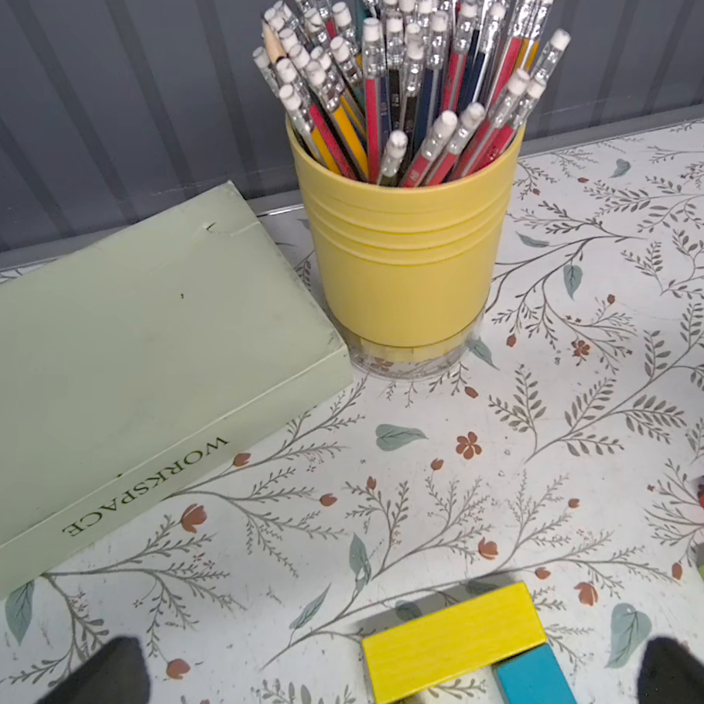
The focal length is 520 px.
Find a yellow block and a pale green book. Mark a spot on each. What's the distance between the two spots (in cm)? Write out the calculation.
Yellow block: pixel (475, 633), depth ≈ 26.2 cm
Pale green book: pixel (42, 408), depth ≈ 30.5 cm
Difference across the image ≈ 26.8 cm
Depth difference = 30.5 - 26.2 = 4.3 cm
Straight-line distance = sqrt(difference across the image^2 + depth difference^2) = sqrt(26.8^2 + 4.3^2) = 27.1 cm
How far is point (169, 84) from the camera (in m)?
0.40
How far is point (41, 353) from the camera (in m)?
0.32
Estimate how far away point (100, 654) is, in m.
0.09
